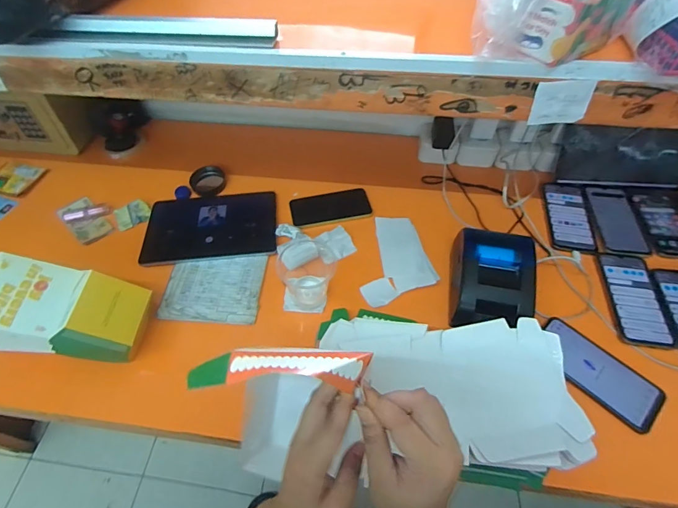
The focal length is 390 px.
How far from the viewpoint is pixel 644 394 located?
22.28 inches

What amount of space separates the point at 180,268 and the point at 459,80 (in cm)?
52.8

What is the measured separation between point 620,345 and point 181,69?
0.744 meters

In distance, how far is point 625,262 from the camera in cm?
69.5

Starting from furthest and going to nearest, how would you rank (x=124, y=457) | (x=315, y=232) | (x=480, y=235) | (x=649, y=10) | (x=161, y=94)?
(x=124, y=457)
(x=315, y=232)
(x=480, y=235)
(x=161, y=94)
(x=649, y=10)

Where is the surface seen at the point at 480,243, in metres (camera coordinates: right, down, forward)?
(0.223, -0.017, 0.627)

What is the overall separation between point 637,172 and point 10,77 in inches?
99.16

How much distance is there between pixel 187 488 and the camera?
1206 millimetres

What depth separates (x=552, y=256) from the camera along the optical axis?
2.277 ft

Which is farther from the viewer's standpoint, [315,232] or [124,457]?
[124,457]

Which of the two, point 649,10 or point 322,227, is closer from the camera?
point 649,10

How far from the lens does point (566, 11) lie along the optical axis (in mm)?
384

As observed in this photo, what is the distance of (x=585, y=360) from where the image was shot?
59.5cm

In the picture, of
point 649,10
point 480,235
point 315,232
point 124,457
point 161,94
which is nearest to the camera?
point 649,10

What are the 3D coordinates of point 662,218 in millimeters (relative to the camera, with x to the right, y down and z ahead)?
(603, -67, 759)

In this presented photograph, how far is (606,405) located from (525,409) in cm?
13.3

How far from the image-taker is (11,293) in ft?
1.720

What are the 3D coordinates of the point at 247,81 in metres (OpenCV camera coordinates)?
(-0.115, -0.216, 0.473)

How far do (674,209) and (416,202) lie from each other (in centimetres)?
48.7

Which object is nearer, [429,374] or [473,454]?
[473,454]

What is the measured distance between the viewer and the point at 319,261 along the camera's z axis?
68.5cm

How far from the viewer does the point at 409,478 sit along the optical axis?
26.5cm

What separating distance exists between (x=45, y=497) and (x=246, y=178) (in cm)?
123.8
